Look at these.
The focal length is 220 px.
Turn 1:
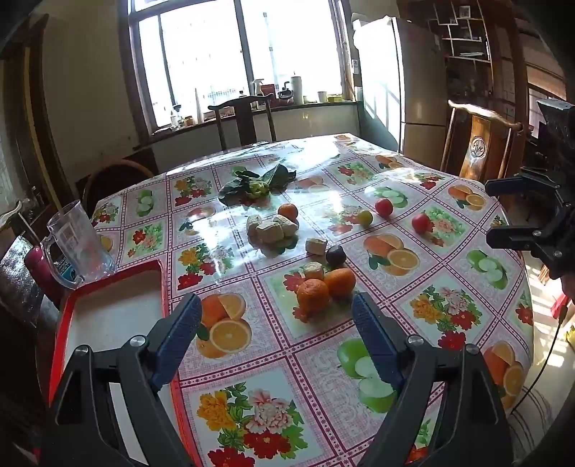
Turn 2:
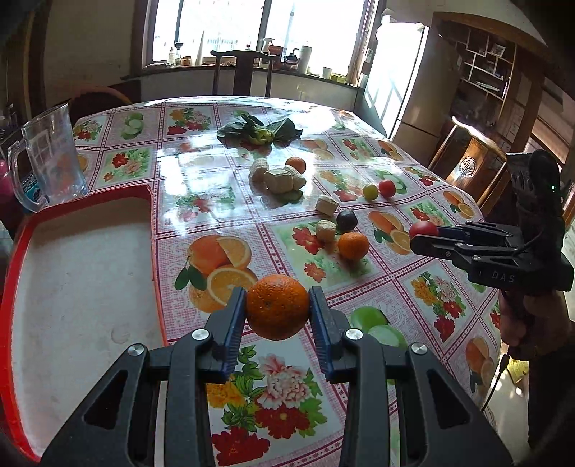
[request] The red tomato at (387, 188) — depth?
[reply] 35.4 cm.
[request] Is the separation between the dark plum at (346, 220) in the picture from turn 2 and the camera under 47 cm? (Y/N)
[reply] Y.
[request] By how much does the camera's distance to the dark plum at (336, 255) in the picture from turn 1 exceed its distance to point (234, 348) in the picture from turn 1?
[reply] 7.0 cm.
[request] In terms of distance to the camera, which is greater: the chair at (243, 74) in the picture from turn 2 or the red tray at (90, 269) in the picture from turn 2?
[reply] The chair.
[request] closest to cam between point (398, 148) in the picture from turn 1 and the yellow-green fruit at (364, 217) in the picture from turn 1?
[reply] The yellow-green fruit at (364, 217) in the picture from turn 1.
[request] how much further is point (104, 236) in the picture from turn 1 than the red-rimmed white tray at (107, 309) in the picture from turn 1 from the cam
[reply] 13.0 cm.
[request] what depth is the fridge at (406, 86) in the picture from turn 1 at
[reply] 103.9 cm.
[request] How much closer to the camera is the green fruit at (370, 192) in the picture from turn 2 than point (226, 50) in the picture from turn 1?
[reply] 93.5 cm.
